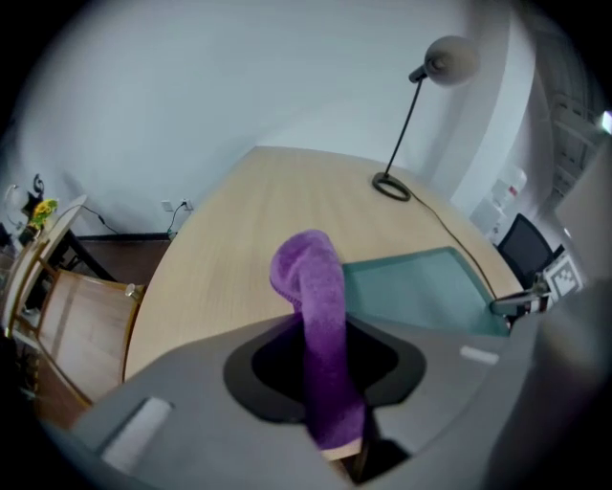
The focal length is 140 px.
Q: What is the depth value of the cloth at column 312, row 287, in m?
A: Approximately 0.10 m
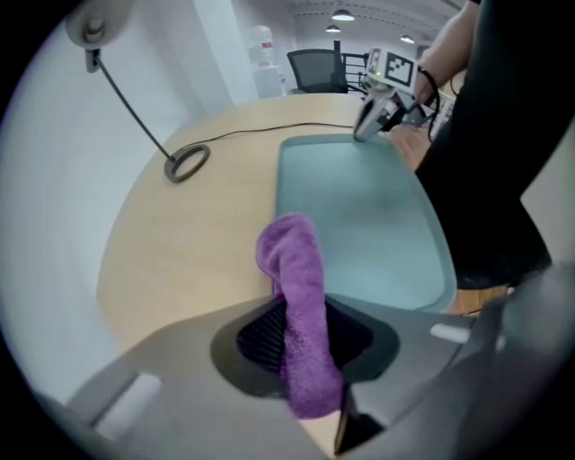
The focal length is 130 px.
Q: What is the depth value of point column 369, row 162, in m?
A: Approximately 0.21 m
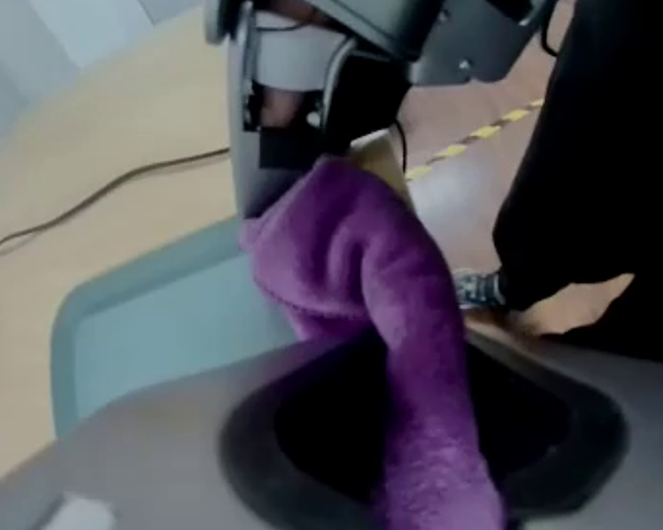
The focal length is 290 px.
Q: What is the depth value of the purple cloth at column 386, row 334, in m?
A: Approximately 0.10 m
